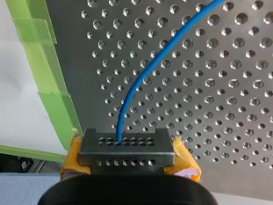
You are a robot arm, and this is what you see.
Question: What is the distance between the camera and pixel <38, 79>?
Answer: 30.9 centimeters

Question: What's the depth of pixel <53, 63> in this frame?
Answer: 28.7 centimeters

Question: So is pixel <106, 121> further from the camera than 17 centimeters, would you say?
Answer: yes

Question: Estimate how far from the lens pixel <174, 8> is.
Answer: 21.7 centimeters

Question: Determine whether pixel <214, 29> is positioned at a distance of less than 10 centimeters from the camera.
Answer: no

